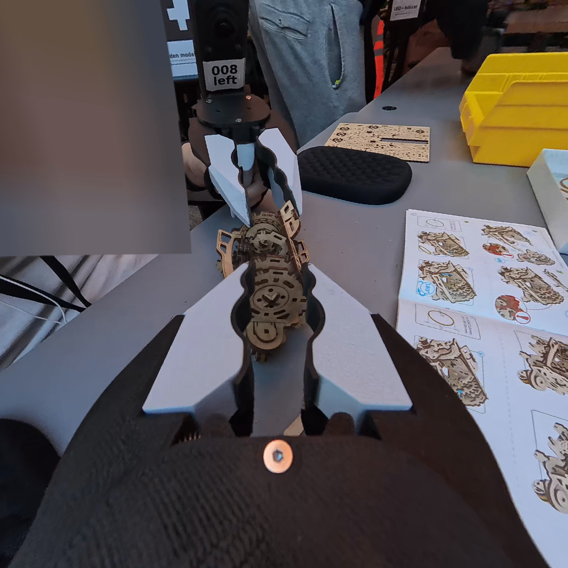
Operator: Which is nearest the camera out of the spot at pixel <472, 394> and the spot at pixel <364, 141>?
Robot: the spot at pixel <472, 394>
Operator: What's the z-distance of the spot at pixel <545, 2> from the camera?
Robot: ~1.568 meters
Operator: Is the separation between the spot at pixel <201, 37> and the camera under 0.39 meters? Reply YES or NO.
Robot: YES
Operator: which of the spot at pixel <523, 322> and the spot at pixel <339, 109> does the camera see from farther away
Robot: the spot at pixel <339, 109>
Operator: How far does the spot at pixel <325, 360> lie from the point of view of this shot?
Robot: ~0.076 meters
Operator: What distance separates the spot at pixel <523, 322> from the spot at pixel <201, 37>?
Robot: ~0.345 meters
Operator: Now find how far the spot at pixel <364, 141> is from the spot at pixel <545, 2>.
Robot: ~2.397 meters
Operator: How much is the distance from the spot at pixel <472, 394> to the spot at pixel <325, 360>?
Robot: ~0.151 meters
